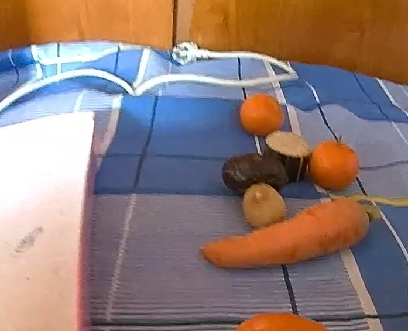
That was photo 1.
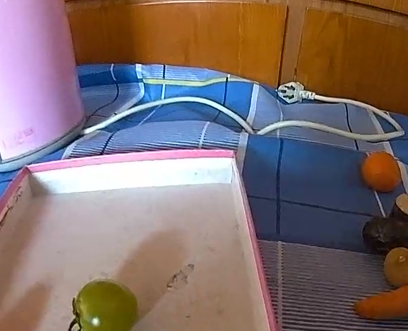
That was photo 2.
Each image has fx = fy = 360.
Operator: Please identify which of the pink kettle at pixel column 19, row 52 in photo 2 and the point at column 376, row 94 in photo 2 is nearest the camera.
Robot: the pink kettle at pixel column 19, row 52 in photo 2
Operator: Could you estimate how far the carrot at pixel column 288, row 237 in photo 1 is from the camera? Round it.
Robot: approx. 18 centimetres
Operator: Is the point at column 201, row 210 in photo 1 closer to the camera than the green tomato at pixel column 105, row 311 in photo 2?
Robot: no
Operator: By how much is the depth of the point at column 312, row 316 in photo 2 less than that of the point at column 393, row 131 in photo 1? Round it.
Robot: 17 centimetres
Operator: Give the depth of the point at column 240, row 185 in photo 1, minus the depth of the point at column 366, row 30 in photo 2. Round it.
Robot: -22 centimetres
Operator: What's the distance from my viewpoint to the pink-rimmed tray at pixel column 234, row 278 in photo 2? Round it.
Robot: approx. 21 centimetres
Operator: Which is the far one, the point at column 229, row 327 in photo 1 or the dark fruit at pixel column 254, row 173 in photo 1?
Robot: the dark fruit at pixel column 254, row 173 in photo 1
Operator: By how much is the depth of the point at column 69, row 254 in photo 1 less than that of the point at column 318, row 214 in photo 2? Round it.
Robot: 8 centimetres
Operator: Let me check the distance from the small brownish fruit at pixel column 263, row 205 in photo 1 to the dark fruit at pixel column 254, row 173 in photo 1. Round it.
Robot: approx. 3 centimetres
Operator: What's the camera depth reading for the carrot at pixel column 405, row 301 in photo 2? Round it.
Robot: approx. 17 centimetres
